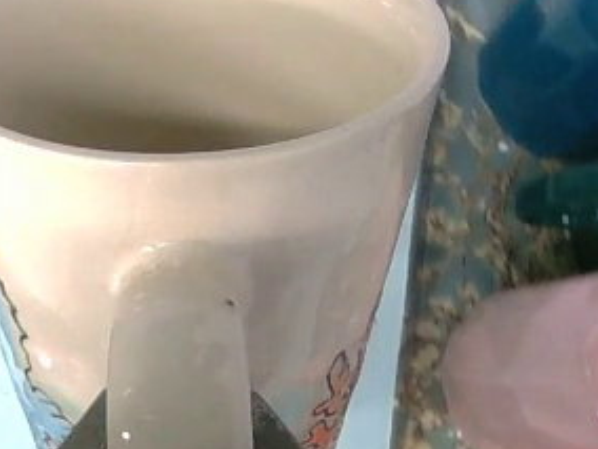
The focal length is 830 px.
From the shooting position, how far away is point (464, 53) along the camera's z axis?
15.94 inches

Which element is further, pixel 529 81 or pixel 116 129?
pixel 529 81

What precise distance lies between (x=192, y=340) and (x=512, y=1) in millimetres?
347

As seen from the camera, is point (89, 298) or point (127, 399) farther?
point (89, 298)

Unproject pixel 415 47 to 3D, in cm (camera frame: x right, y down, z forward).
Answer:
(2.0, -3.1, 15.2)

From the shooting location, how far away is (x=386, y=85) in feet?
0.531

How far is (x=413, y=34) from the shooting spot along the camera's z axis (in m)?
0.154

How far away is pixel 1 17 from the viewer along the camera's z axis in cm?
15.8

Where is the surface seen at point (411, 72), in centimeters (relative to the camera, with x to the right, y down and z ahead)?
(1.9, -2.6, 15.3)

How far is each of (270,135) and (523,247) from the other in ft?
0.740

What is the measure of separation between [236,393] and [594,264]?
30.4 cm

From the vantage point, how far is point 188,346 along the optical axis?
0.349ft

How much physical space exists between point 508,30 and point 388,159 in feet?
0.893

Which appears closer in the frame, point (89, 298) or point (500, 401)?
point (89, 298)

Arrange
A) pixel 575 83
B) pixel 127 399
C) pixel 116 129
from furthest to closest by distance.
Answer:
pixel 575 83
pixel 116 129
pixel 127 399

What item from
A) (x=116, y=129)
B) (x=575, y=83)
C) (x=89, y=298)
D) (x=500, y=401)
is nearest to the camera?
(x=89, y=298)

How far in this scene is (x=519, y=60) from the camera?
371mm

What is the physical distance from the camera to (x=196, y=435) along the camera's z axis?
0.100 metres

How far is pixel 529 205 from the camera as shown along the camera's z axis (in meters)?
0.358

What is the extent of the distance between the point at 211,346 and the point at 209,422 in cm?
1.1

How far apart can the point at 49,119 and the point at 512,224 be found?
0.864 feet

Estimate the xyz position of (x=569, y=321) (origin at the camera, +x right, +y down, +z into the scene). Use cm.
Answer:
(8.8, 3.3, 28.3)

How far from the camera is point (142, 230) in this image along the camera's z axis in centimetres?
11.6
